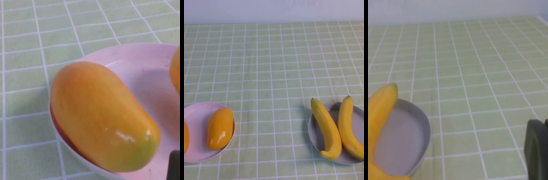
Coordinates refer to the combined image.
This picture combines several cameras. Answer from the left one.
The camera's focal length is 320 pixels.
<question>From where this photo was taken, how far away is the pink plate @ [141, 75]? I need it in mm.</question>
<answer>344mm</answer>
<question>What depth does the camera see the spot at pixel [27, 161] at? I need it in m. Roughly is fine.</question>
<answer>0.26m</answer>
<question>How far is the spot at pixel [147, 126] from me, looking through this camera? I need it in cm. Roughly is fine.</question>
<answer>22cm</answer>
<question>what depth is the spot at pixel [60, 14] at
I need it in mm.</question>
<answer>462mm</answer>
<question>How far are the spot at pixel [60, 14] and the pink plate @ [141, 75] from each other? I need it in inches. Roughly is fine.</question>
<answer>7in</answer>
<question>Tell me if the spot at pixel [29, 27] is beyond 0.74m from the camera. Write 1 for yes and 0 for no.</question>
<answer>0</answer>
